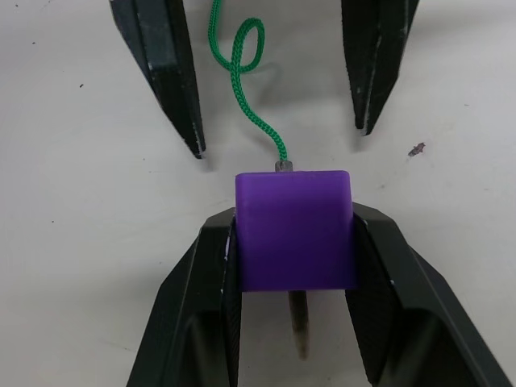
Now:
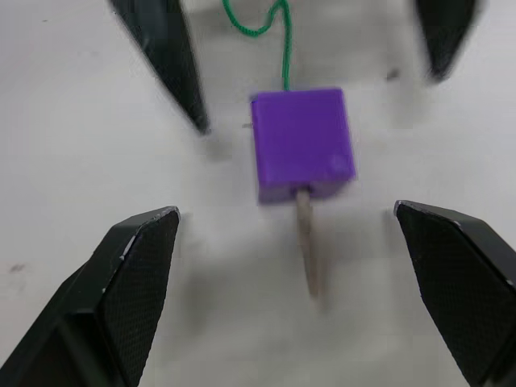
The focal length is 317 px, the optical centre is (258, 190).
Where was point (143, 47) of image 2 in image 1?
moved
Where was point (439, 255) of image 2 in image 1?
on the gripper
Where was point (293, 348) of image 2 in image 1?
out of view
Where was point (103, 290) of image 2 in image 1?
on the gripper
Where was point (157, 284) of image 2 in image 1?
on the gripper
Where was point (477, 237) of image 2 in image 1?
on the gripper
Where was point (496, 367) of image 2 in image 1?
on the gripper
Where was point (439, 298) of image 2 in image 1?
on the gripper
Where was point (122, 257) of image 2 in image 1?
on the gripper
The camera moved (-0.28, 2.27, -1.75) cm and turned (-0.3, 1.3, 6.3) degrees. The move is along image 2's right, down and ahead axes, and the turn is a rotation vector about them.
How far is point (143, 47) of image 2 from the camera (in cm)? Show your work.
In image 1: it moved, so can't triangulate
Depth by eye ≈ 8.1 cm
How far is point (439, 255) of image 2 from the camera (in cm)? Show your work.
In image 1: it moves with the camera, so can't triangulate
Depth by eye ≈ 7.8 cm
